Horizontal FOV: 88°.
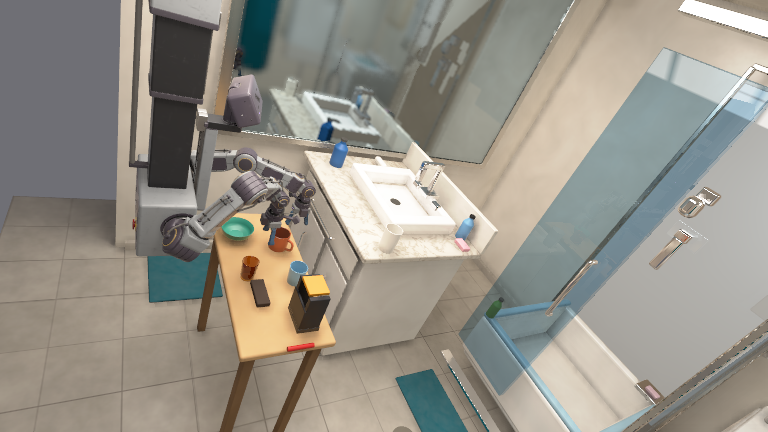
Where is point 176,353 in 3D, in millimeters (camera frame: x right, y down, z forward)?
(-1094, 725, 2100)

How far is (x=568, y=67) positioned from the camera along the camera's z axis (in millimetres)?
3176

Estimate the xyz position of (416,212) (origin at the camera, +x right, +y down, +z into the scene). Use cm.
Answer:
(19.8, -2.1, 243.1)

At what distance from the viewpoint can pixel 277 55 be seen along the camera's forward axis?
2.12 metres

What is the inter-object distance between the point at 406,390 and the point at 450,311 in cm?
91.2

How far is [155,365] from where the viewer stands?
2.01m

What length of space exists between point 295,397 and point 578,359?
82.76 inches

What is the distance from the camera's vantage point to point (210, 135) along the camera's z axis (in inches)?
48.55

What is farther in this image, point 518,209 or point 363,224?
point 518,209

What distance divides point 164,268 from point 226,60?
133.8 centimetres

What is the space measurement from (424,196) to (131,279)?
1817 millimetres

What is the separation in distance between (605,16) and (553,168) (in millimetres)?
1157

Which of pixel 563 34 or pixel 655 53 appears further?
pixel 563 34

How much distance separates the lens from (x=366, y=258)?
1.91 m

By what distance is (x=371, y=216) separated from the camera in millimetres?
2224

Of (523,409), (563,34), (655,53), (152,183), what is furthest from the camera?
(563,34)

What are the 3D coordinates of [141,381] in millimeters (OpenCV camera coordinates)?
(-1173, 800, 1927)

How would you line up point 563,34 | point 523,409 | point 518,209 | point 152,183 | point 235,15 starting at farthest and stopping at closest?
point 518,209
point 563,34
point 523,409
point 235,15
point 152,183

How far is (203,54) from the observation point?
1053 millimetres

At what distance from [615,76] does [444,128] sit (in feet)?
4.17

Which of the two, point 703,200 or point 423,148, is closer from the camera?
point 703,200

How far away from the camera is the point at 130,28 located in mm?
1832

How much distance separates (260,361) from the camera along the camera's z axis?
223.9 centimetres
